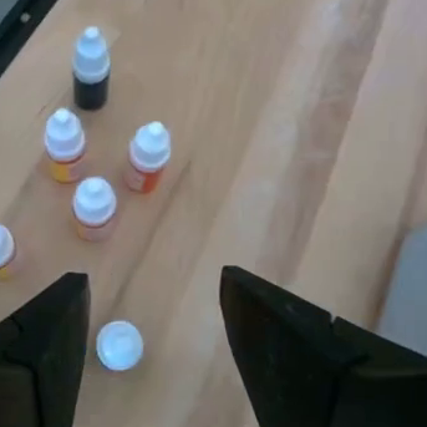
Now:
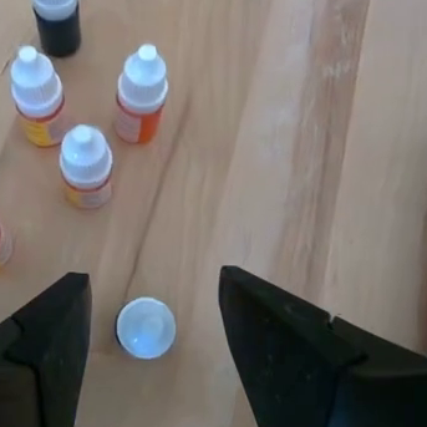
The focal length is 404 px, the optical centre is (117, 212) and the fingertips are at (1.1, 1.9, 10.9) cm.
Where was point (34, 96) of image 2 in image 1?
[61, 146]
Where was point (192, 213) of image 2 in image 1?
[176, 257]
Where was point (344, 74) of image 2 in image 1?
[324, 159]
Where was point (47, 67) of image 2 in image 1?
[76, 126]
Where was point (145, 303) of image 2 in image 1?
[120, 326]
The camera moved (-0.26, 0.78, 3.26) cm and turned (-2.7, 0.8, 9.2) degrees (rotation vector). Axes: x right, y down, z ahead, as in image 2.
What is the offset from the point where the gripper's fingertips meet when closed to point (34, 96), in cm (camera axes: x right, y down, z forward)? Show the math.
In image 1: (61, 146)
Lens distortion: small
With the camera's turn undone = (61, 146) rotated by (2.7, -0.8, -9.2) degrees = (43, 137)
Shift in y = 137 - 96 = 41 px
Pixels from centre = 137 - 212 = -75 px
Depth = (focal length × move down - pixels from centre × move ahead) / shift = (404 × 0.78 - (-75) × 3.26) / 41 = (315.12 - (-244.5)) / 41 = 559.62 / 41 = 13.6 cm
Right of the camera = (x - centre x) × depth / focal length = (34 - 117) × 13.6 / 404 = -2.8 cm
Down from the camera = (y - centre y) × depth / focal length = (96 - 212) × 13.6 / 404 = -3.9 cm
Offset = (right, down, depth) - fingertips = (-2.8, -3.9, 13.6) - (1.1, 1.9, 10.9) = (-3.9, -5.8, 2.7) cm
Would the fingertips close on that exact spot? no
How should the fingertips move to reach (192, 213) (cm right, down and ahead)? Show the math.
In image 1: (176, 257)
Lens distortion: small
With the camera's turn undone = (176, 257) rotated by (2.7, -0.8, -9.2) degrees = (175, 228)
Shift in x = 175 - 192 = -17 px
Pixels from centre = 175 - 117 = 58 px
Depth = (focal length × move right - pixels from centre × move ahead) / shift = (404 × (-0.26) - 58 × 3.26) / (-17) = (-105.04 - 189.08) / (-17) = -294.12 / (-17) = 17.3 cm
Right of the camera = (x - centre x) × depth / focal length = (192 - 117) × 17.3 / 404 = 3.2 cm
Down from the camera = (y - centre y) × depth / focal length = (213 - 212) × 17.3 / 404 = 0.0 cm
Offset = (right, down, depth) - fingertips = (3.2, 0.0, 17.3) - (1.1, 1.9, 10.9) = (2.1, -1.9, 6.4) cm
Would the fingertips close on that exact spot? no
